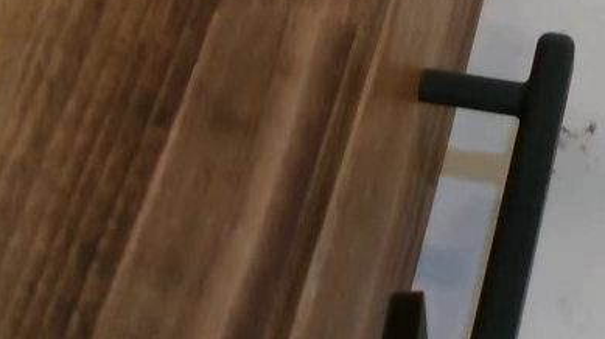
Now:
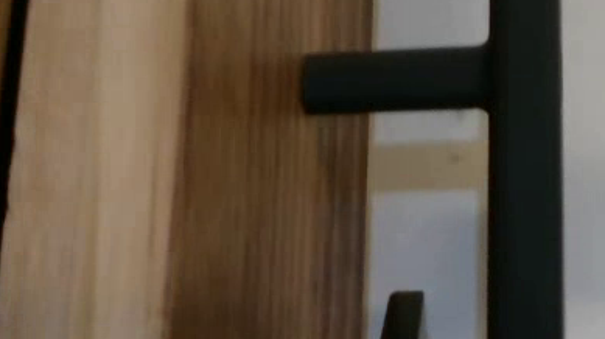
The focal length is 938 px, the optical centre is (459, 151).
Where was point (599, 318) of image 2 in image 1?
out of view
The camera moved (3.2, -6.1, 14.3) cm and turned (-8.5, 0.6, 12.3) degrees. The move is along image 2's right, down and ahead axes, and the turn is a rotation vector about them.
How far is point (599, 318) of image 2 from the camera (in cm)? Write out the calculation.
Same point in image 1: out of view, so can't triangulate
Estimated depth ~ 24.4 cm
